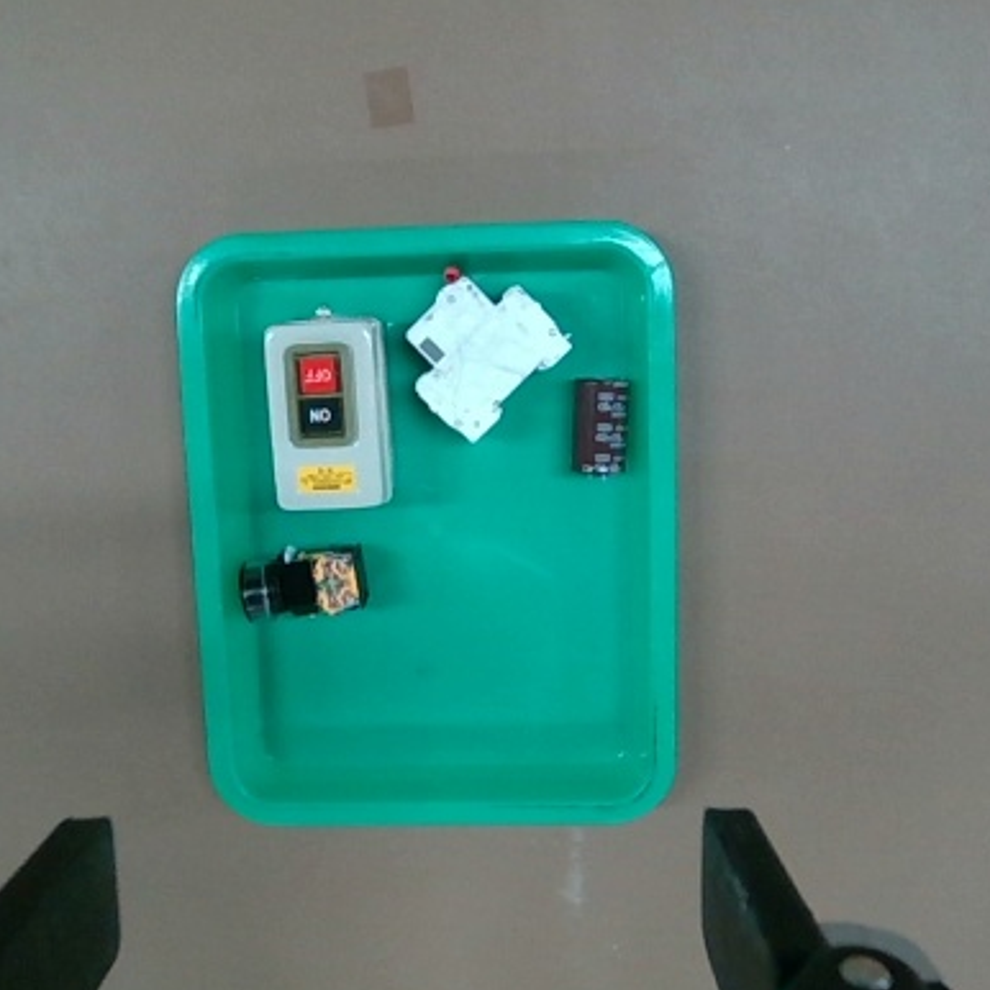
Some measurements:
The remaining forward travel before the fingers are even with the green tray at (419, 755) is 41.1 cm.
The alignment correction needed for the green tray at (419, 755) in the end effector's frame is 2.5 cm to the left and 15.0 cm down.
